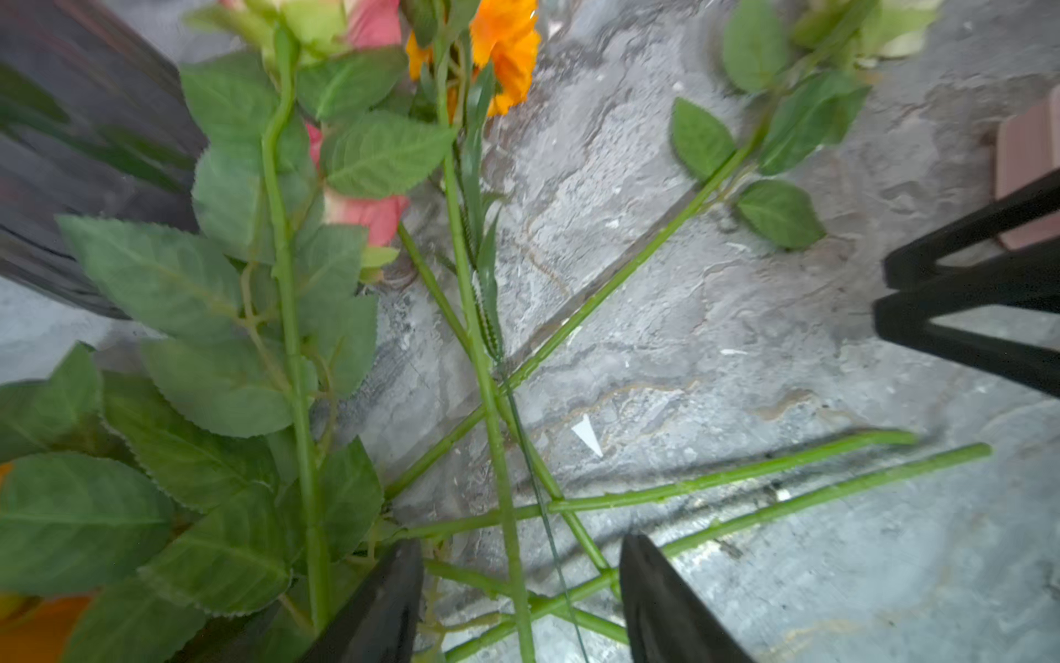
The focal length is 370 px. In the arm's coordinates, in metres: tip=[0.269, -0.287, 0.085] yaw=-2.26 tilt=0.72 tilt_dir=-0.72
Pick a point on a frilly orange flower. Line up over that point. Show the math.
Frilly orange flower: at (505, 40)
Where the gripper would land: (517, 516)
Offset right in the image: about -0.005 m
Offset up in the image: about 0.195 m
Image right, in the arm's axes = (cos(yaw), sin(yaw)) = (cos(-2.26), sin(-2.26)) = (-0.636, -0.772)
Image up, in the arm's axes = (-sin(yaw), cos(yaw)) = (0.772, -0.636)
Move = offset right * image right + offset up * image up = -0.005 * (-0.636, -0.772) + 0.195 * (0.772, -0.636) = (0.154, -0.120) m
Target = tip + move = (0.269, -0.287) + (0.154, -0.120) = (0.423, -0.407) m
Length of the move = sqrt(0.154^2 + (-0.120)^2) = 0.195 m
Lined up to begin with (within 0.02 m)? 0.195 >= 0.02, so no
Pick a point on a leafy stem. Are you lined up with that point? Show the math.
Leafy stem: at (318, 558)
Where the gripper would land: (517, 516)
Offset right in the image: about -0.069 m
Offset up in the image: about -0.011 m
Image right, in the arm's axes = (cos(yaw), sin(yaw)) = (cos(-2.26), sin(-2.26)) = (-0.636, -0.772)
Image up, in the arm's axes = (-sin(yaw), cos(yaw)) = (0.772, -0.636)
Move = offset right * image right + offset up * image up = -0.069 * (-0.636, -0.772) + (-0.011) * (0.772, -0.636) = (0.035, 0.060) m
Target = tip + move = (0.269, -0.287) + (0.035, 0.060) = (0.304, -0.227) m
Length of the move = sqrt(0.035^2 + 0.060^2) = 0.069 m
Lined up (within 0.02 m)? 0.069 >= 0.02, so no
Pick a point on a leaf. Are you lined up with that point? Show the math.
Leaf: at (86, 516)
Where the gripper would land: (517, 516)
Offset right in the image: about -0.144 m
Offset up in the image: about 0.003 m
Image right, in the arm's axes = (cos(yaw), sin(yaw)) = (cos(-2.26), sin(-2.26)) = (-0.636, -0.772)
Image up, in the arm's axes = (-sin(yaw), cos(yaw)) = (0.772, -0.636)
Move = offset right * image right + offset up * image up = -0.144 * (-0.636, -0.772) + 0.003 * (0.772, -0.636) = (0.094, 0.109) m
Target = tip + move = (0.269, -0.287) + (0.094, 0.109) = (0.363, -0.178) m
Length of the move = sqrt(0.094^2 + 0.109^2) = 0.144 m
Lined up (within 0.02 m)? 0.144 >= 0.02, so no
